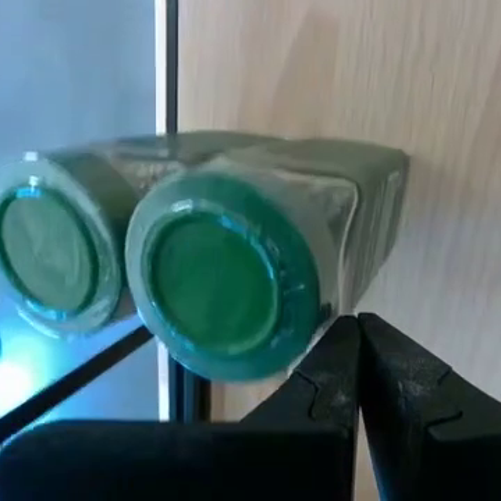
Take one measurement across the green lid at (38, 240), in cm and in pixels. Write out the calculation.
Real size ≈ 2.9 cm
Endpoints: (5, 196), (86, 303)
Size in pixels = √((86 − 5)² + (303 − 196)²) = 134 px
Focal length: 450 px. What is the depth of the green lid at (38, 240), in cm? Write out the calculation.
Distance = focal length × real size ÷ size in pixels = 450 × 2.9 ÷ 134 = 9.7 cm
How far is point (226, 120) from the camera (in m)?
0.19
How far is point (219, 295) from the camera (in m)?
0.09
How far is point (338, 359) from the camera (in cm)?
7.7
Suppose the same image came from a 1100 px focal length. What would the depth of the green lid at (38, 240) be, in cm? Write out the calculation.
Distance = focal length × real size ÷ size in pixels = 1100 × 2.9 ÷ 134 = 23.8 cm
